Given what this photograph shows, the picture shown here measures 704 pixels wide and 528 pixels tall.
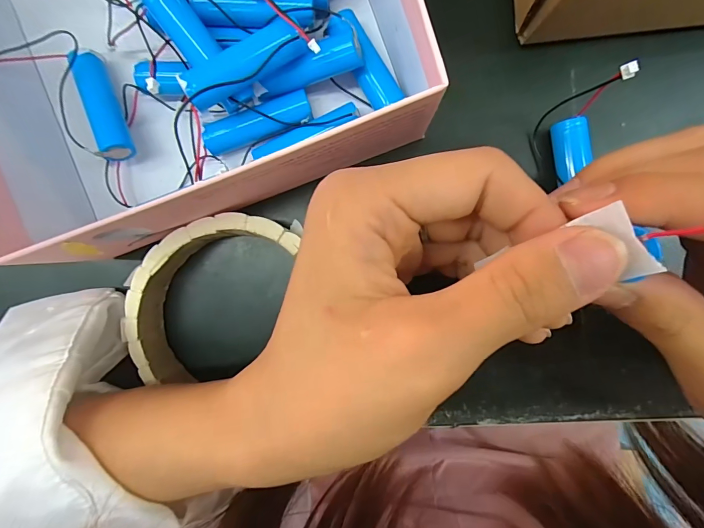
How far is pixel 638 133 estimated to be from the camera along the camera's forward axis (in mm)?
168

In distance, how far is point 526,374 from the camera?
0.174 meters

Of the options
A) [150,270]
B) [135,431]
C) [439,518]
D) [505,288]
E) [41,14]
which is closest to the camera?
[505,288]

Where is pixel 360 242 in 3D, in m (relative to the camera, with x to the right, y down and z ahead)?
(0.002, -0.005, 0.090)

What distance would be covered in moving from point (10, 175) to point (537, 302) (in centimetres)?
18.7

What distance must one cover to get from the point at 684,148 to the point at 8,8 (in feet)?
0.892

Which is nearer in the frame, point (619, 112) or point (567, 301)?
point (567, 301)

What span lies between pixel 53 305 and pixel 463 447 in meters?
0.326

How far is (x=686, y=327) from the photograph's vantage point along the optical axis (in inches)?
3.84

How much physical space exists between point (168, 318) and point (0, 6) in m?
0.159

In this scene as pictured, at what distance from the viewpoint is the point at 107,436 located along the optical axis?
12.2 centimetres

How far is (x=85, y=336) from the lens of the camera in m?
0.149

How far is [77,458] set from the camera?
11.7cm

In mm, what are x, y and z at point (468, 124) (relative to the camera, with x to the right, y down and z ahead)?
(55, -67, 178)

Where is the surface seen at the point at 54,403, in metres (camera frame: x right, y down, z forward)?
(-0.099, 0.047, 0.125)

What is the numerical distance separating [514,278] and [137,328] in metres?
0.157

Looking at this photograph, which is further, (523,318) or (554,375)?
(554,375)

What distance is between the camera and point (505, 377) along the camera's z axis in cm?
17.6

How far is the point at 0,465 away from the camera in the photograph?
142 mm

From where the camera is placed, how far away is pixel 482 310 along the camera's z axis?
8.1 cm

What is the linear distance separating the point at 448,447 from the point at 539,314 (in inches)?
11.91

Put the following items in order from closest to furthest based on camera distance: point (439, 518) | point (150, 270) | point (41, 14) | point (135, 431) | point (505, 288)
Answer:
point (505, 288), point (135, 431), point (150, 270), point (41, 14), point (439, 518)
